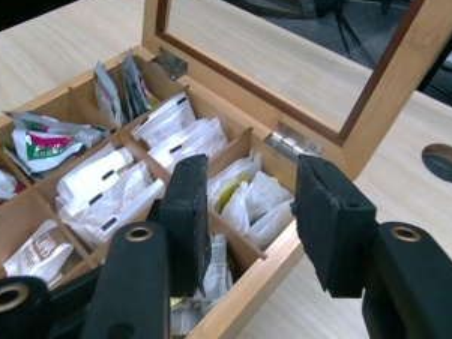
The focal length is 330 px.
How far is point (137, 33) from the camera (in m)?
0.455
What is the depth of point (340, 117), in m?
0.216
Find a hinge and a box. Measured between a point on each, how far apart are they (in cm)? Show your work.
Hinge: at (289, 141), depth ≈ 23.6 cm
Box: at (275, 125), depth ≈ 24.1 cm
Offset in the image plane ≈ 1.5 cm
Depth offset = 24.1 - 23.6 = 0.5 cm
Total distance = sqrt(offset in the image plane^2 + depth offset^2) = sqrt(1.5^2 + 0.5^2) = 1.6 cm
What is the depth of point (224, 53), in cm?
26.1
